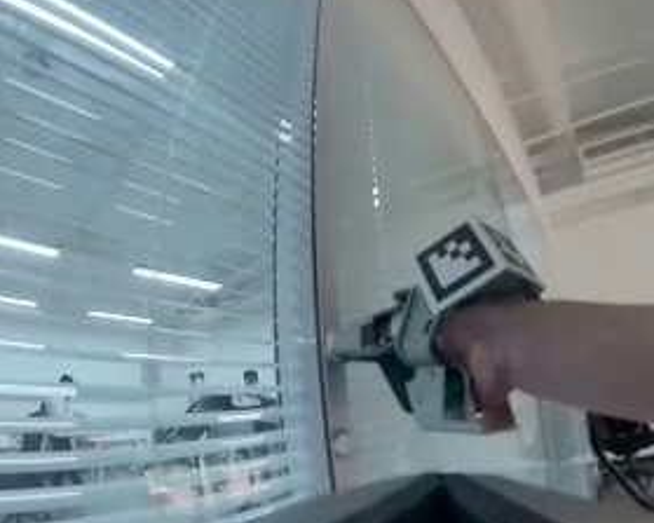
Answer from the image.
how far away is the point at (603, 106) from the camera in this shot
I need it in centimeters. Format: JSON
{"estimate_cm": 231.7}
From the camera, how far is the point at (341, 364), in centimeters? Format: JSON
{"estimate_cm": 36.8}
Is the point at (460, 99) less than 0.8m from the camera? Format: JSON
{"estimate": false}
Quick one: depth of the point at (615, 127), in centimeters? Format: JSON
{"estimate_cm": 240.5}
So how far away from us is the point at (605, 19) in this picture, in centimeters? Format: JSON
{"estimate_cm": 169.9}
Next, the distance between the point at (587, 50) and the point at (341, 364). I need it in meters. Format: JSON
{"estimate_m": 2.934}
